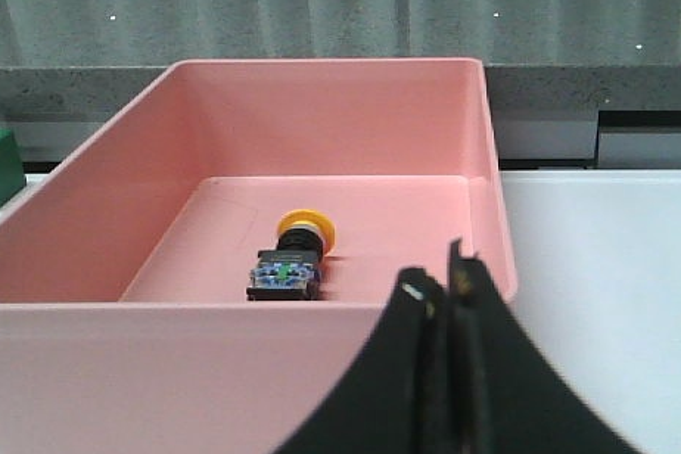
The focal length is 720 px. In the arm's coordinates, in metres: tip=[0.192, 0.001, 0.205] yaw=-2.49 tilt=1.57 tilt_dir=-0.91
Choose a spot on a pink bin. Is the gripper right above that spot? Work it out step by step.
Pink bin: pixel (229, 397)
Going straight down, the gripper lands: below the picture
Offset right in the picture ≈ -0.094 m
Offset up in the picture ≈ 0.144 m
Picture right, in the arm's axes = (cos(yaw), sin(yaw)) = (cos(-2.49), sin(-2.49)) = (-0.795, -0.606)
Picture up, in the arm's axes = (-sin(yaw), cos(yaw)) = (0.606, -0.795)
Move = offset right · picture right + offset up · picture up = -0.094 · (-0.795, -0.606) + 0.144 · (0.606, -0.795) = (0.162, -0.058) m
New position = tip + move = (0.192, 0.001) + (0.162, -0.058) = (0.354, -0.057) m
Distance to move = √(0.162² + (-0.058)²) = 0.172 m
Lined up (within 0.02 m)? 0.172 ≥ 0.02, so no
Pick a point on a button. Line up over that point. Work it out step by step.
Button: pixel (294, 254)
Going straight down, the gripper lands: below the picture
Offset right in the picture ≈ -0.096 m
Offset up in the picture ≈ 0.280 m
Picture right, in the arm's axes = (cos(yaw), sin(yaw)) = (cos(-2.49), sin(-2.49)) = (-0.795, -0.606)
Picture up, in the arm's axes = (-sin(yaw), cos(yaw)) = (0.606, -0.795)
Move = offset right · picture right + offset up · picture up = -0.096 · (-0.795, -0.606) + 0.280 · (0.606, -0.795) = (0.246, -0.164) m
New position = tip + move = (0.192, 0.001) + (0.246, -0.164) = (0.438, -0.163) m
Distance to move = √(0.246² + (-0.164)²) = 0.296 m
Lined up already (within 0.02 m)? 0.296 ≥ 0.02, so no
